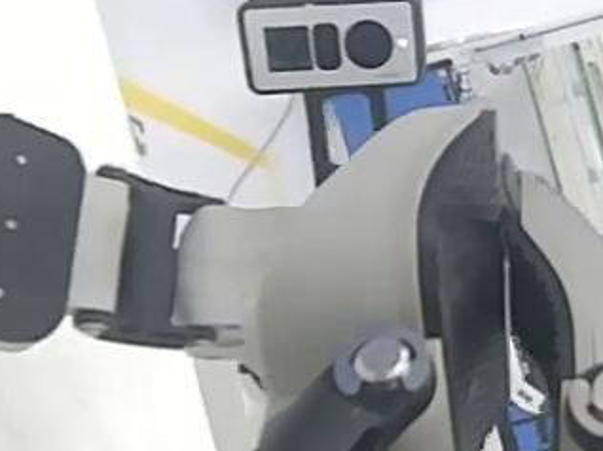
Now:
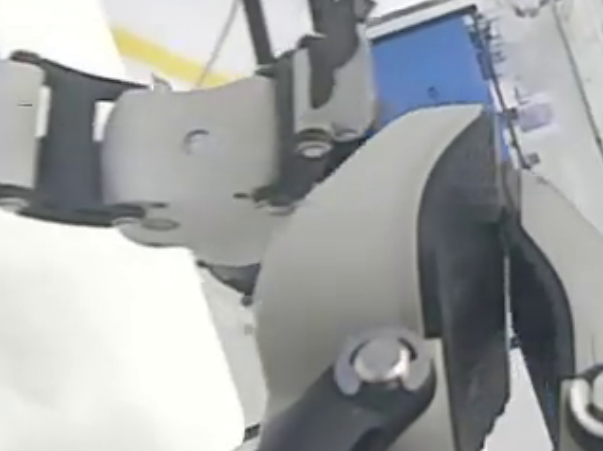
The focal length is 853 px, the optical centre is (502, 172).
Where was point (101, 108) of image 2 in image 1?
[179, 223]
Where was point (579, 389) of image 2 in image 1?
on the gripper
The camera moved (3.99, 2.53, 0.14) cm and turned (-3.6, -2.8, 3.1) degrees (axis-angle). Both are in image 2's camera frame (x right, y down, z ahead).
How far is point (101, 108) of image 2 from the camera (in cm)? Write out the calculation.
In image 1: (179, 223)
Lens distortion: small
Without the rotation = (179, 223) rotated by (3.6, 2.8, -3.1) degrees = (228, 185)
Disparity in x = 228 − 101 = 127 px
Pixels from centre = 228 − 502 = -274 px
Depth = (focal length × move right − pixels from centre × move ahead) ÷ disparity = (853 × 3.99 − (-274) × 0.14) ÷ 127 = (3403.47 − (-38.36)) ÷ 127 = 3441.83 ÷ 127 = 27.1 cm
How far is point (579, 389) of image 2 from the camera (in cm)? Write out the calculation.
In image 1: it moves with the camera, so can't triangulate
Depth by eye ≈ 8.9 cm
